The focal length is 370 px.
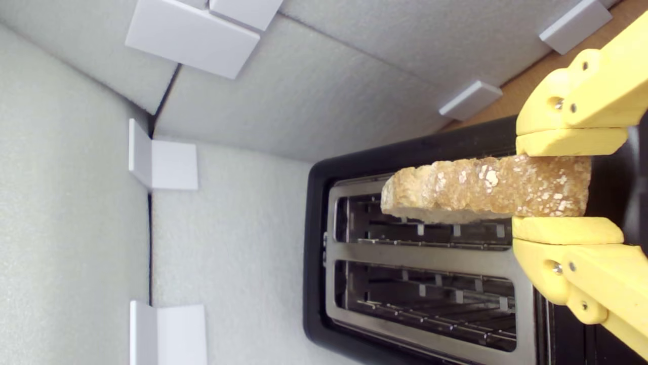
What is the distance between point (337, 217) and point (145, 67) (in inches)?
11.55

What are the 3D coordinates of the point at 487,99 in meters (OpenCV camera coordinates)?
(0.275, -0.143, 0.596)

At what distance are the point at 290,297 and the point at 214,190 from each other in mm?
200

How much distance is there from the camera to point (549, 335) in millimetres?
264

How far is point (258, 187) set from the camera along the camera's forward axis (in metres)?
0.627

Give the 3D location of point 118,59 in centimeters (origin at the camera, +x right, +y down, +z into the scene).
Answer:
(-22.4, -15.1, 43.5)

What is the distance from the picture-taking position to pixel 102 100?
465 mm

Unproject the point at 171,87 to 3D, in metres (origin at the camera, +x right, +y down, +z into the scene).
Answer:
(-0.184, -0.135, 0.494)

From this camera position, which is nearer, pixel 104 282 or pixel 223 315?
pixel 104 282

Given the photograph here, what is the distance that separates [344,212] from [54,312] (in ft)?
1.012

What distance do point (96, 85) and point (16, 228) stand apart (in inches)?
8.90

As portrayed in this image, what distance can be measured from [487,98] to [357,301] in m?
0.378

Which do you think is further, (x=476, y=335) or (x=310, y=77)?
(x=310, y=77)

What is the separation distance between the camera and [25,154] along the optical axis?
339mm

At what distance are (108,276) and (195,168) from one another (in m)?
0.225

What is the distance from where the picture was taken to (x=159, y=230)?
20.09 inches

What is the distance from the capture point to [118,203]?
1.442 ft

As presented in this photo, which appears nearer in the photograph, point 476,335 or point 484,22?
point 476,335

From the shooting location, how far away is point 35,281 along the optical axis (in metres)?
0.307

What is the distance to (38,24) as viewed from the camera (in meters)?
0.373

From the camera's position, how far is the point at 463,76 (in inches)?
21.46
